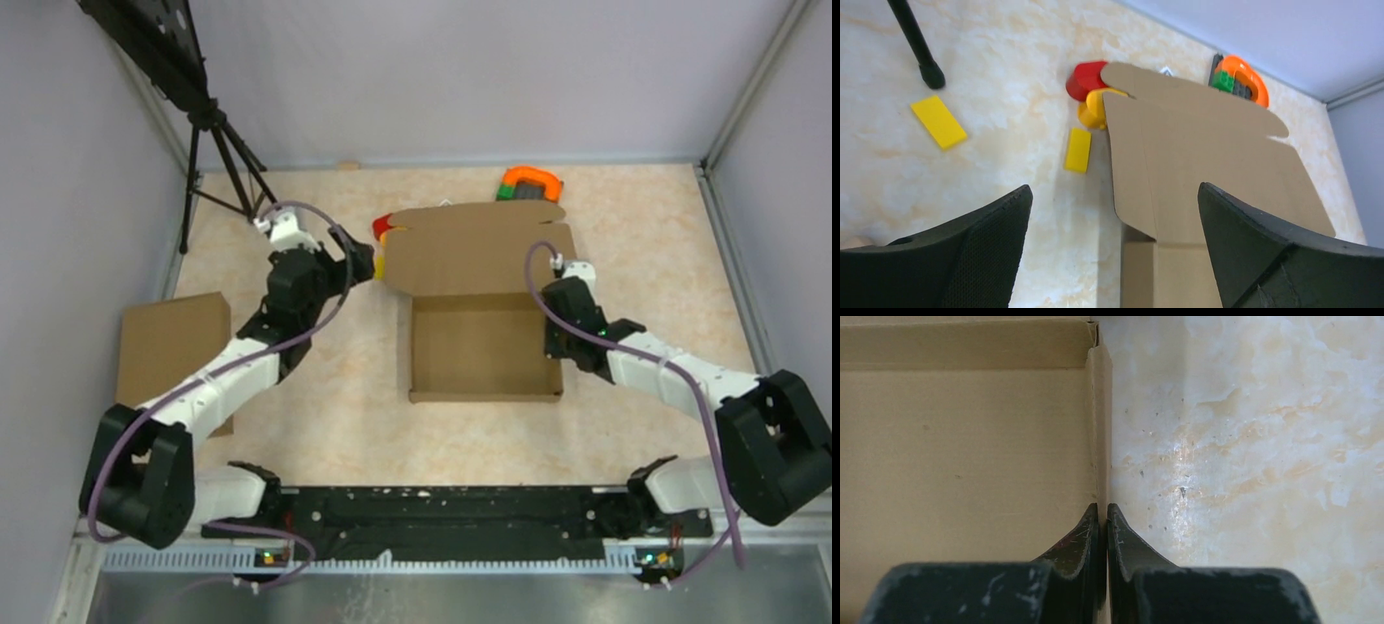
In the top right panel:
Projected onto the approach axis, the distance from the fingertips to the glossy red block at (1087,77) comes to 206 millimetres.
Measured sideways from the fingers, the position of the glossy red block at (1087,77) is 36 millimetres to the left.
